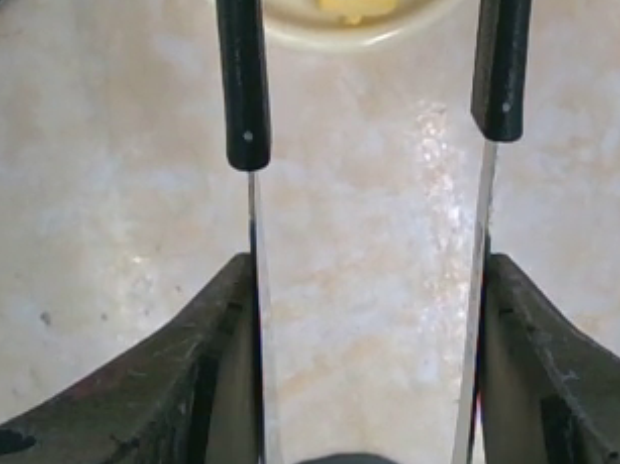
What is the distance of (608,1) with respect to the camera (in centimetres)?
40.1

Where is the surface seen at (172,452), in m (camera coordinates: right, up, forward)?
(-0.011, -0.019, 0.078)

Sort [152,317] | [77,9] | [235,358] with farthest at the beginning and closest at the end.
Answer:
[152,317]
[77,9]
[235,358]

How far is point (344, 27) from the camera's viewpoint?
0.38 m

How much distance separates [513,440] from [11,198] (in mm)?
345

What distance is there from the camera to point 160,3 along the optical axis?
0.39 metres

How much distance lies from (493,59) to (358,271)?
0.29 m

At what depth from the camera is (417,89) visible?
40.5 cm

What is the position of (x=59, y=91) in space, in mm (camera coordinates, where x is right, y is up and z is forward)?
(-111, 63, 399)

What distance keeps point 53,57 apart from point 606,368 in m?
0.35

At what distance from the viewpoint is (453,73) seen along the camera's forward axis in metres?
0.40

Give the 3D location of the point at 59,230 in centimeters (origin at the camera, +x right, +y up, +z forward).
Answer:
(-11.2, 0.1, 41.0)

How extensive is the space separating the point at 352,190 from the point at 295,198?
0.03m

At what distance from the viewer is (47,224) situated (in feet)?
1.34

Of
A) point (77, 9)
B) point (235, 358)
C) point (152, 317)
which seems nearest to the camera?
point (235, 358)

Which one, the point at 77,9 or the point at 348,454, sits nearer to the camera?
the point at 77,9

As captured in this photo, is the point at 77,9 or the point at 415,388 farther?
the point at 415,388

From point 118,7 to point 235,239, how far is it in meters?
0.12

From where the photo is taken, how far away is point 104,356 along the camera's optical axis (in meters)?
0.42

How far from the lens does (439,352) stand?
1.407ft

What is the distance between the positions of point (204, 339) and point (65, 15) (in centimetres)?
32.3

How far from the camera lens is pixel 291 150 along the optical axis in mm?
408
